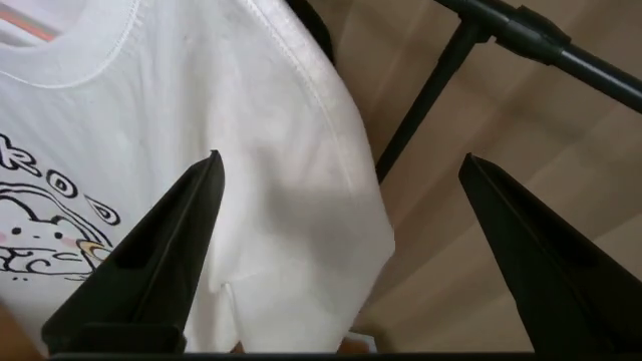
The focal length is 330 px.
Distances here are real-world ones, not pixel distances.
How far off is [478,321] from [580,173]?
1.606ft

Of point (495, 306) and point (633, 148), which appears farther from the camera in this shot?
point (495, 306)

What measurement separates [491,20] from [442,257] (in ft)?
2.086

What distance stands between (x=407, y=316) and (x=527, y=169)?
629 mm

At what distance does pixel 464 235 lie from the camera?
0.713m

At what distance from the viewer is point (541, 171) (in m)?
0.544

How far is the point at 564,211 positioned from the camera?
21.85 inches

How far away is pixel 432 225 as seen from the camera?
75.8 centimetres

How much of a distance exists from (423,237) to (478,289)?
0.583 feet

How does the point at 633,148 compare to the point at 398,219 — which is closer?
the point at 633,148

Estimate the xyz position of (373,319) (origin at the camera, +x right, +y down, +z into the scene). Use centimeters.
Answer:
(19.2, 48.7, 112.1)

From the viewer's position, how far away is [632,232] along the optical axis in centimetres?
51.1

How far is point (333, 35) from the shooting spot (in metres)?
0.632

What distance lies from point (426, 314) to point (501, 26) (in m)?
0.868

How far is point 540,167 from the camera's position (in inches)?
21.30

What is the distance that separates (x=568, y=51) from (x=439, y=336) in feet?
3.007

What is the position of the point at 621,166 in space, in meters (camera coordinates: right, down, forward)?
(0.453, -0.019, 0.475)

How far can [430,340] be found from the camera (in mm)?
985

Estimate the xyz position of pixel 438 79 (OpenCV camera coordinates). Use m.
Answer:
(0.125, -0.105, 0.335)

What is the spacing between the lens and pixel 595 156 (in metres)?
0.486
